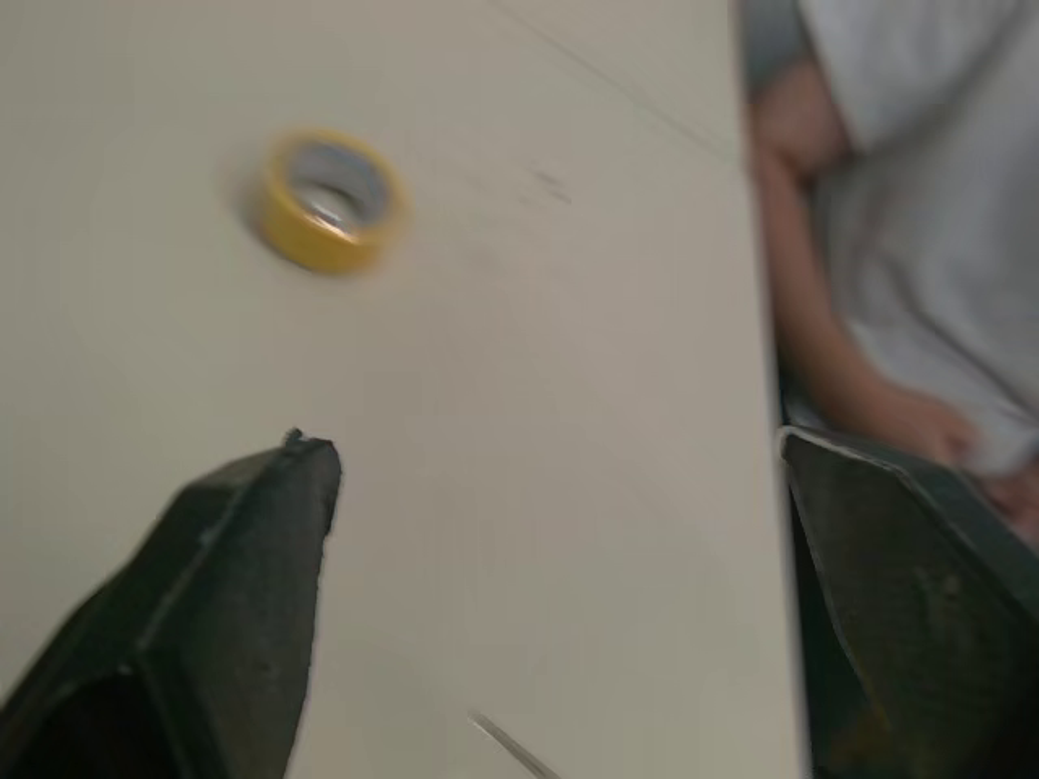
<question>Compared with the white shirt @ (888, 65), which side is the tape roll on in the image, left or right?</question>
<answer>left</answer>
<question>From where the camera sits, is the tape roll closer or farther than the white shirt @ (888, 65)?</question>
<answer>closer</answer>
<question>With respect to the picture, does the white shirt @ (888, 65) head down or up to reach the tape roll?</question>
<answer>down</answer>
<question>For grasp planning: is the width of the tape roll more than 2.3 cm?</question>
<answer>yep</answer>
